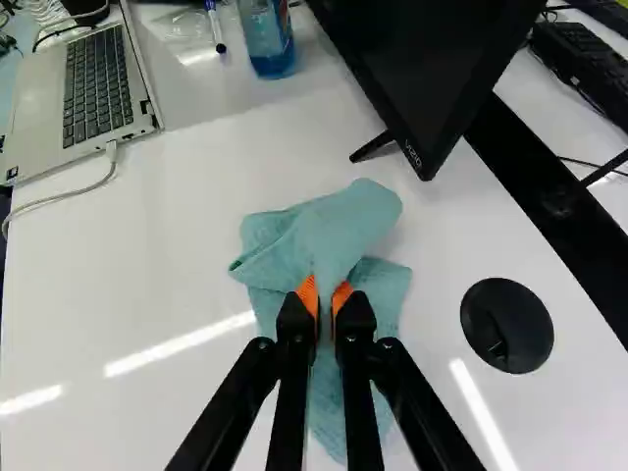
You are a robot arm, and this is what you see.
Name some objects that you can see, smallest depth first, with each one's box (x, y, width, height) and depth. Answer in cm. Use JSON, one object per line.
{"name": "black Vizio monitor", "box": [307, 0, 239, 181], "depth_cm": 18.4}
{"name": "blue liquid bottle", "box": [237, 0, 57, 78], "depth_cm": 30.3}
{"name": "white charging cable", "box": [1, 140, 117, 99], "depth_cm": 30.7}
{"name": "black keyboard", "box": [63, 26, 70, 122], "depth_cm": 33.9}
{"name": "clear plastic bag", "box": [150, 7, 67, 57], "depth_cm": 41.5}

